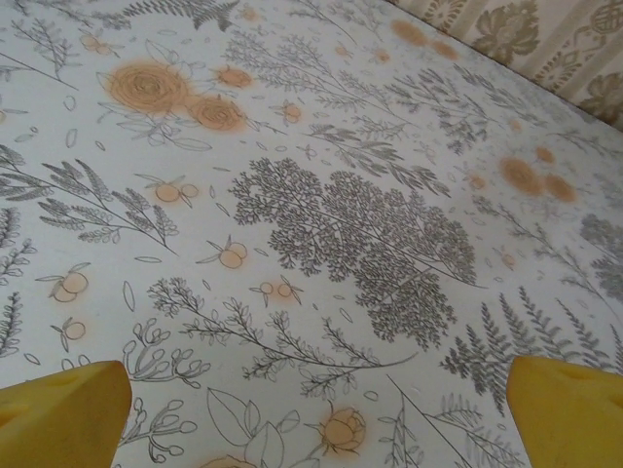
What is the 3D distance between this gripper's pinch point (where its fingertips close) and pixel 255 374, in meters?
0.078

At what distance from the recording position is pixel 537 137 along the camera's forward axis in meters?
0.354

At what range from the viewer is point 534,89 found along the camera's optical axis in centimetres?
40.7

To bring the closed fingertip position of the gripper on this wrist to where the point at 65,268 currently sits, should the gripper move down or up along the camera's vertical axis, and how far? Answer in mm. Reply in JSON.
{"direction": "up", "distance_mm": 21}

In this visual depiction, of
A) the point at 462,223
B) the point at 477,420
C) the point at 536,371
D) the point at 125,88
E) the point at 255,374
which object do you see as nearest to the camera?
the point at 536,371

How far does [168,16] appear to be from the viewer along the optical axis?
26.6cm

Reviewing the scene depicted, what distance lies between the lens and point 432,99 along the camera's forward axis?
32.6 cm

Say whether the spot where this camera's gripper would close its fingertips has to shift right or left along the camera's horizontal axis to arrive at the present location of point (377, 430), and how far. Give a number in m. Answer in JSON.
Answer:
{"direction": "right", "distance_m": 0.027}

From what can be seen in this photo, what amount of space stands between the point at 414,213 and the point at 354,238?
2.05 inches

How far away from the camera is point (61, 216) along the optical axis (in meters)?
0.169

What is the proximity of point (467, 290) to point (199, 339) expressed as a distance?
0.156 m

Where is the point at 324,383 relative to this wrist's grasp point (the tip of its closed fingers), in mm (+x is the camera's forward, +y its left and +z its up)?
(77, -3, -31)

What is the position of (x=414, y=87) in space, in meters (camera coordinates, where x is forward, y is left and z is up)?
(0.326, -0.086, 0.126)

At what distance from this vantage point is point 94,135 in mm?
196

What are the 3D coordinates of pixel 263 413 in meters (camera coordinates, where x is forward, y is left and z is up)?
(0.155, 0.021, -0.074)

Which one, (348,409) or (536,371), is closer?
(536,371)

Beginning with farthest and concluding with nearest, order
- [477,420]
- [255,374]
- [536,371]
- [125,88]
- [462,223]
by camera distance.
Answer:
[462,223]
[125,88]
[477,420]
[255,374]
[536,371]

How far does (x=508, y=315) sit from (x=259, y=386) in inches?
6.15

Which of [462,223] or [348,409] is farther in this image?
[462,223]

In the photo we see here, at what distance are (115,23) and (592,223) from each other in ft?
1.266

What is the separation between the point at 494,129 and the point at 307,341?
268 mm

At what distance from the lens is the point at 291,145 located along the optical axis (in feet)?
0.788

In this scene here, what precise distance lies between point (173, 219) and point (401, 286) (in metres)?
0.126

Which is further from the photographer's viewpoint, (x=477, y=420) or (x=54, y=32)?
(x=54, y=32)

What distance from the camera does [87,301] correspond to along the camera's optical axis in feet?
0.507

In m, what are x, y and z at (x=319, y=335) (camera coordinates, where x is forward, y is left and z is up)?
(0.181, -0.003, -0.049)

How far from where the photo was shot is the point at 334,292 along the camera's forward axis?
196mm
